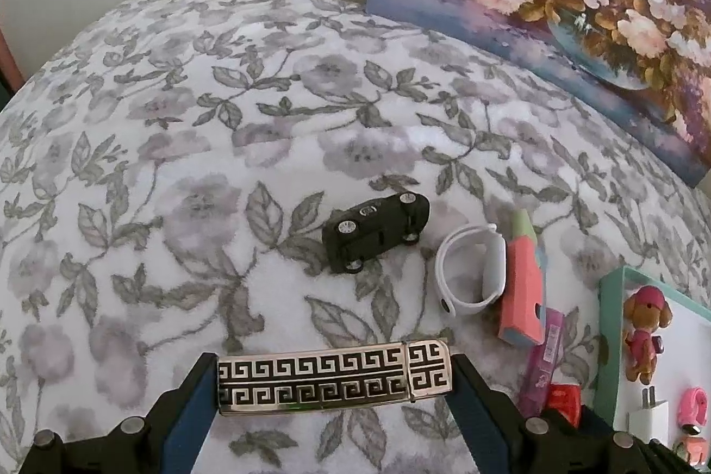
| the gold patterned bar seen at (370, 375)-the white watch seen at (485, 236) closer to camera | The gold patterned bar |
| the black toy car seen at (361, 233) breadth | 33 millimetres |
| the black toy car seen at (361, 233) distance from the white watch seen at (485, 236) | 82 millimetres |
